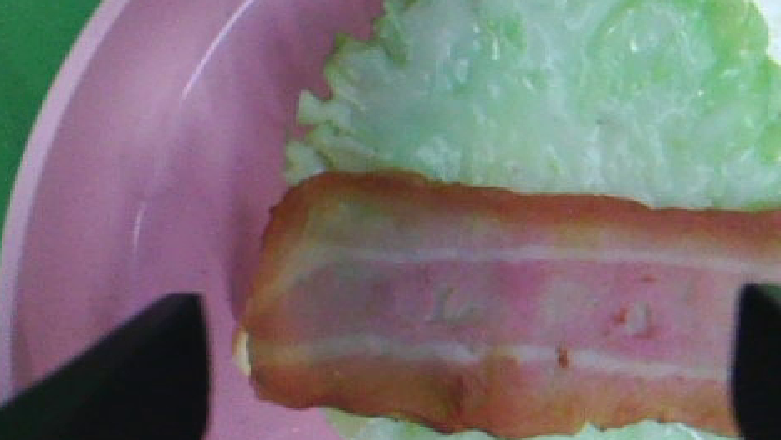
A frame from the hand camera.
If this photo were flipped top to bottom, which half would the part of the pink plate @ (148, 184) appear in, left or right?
Left.
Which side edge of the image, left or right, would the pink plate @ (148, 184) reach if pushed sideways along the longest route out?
Right.
